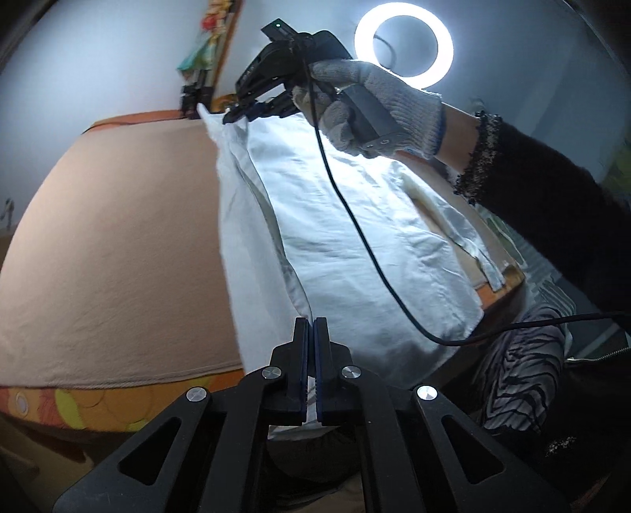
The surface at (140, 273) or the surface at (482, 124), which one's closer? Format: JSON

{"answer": "surface at (482, 124)"}

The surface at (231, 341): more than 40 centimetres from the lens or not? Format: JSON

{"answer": false}

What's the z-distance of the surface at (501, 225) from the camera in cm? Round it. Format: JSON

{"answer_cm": 69}

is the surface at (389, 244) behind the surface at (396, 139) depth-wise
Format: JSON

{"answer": true}

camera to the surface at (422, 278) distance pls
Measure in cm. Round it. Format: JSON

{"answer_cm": 31}

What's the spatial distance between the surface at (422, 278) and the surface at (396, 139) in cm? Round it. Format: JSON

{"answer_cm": 20}

